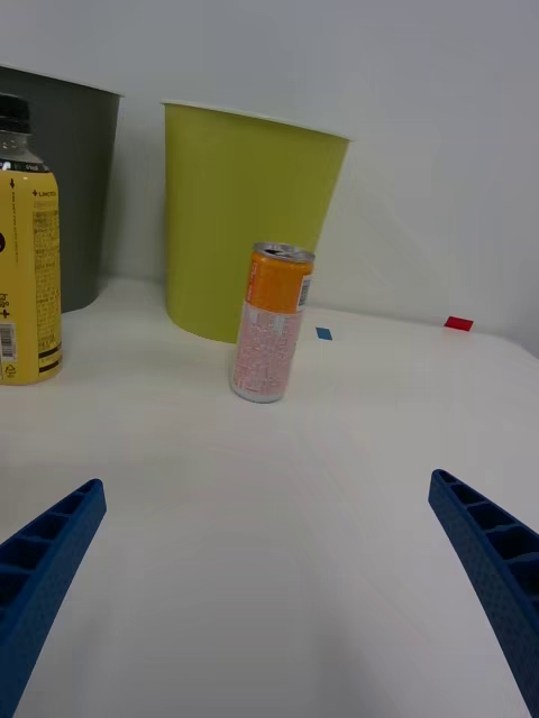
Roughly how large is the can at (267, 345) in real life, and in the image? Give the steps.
Real span ~ 13.8 cm
Edges: (257, 402), (285, 245)
Span in the image = sqrt((285 - 257)**2 + (402 - 245)**2) = 159 px
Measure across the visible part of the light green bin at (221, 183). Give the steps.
Real span ~ 22.4 cm
Edges: (213, 338), (257, 118)
Span in the image = sqrt((257 - 213)**2 + (338 - 118)**2) = 224 px
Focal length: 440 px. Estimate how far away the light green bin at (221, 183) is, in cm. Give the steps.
Distance from the camera = focal length * real span / span in the image = 440 * 22.4 / 224 = 44.0 cm
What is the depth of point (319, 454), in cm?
34.4
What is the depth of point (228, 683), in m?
0.189
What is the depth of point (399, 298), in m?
0.672
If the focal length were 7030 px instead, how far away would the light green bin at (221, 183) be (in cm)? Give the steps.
Distance from the camera = focal length * real span / span in the image = 7030 * 22.4 / 224 = 703.0 cm
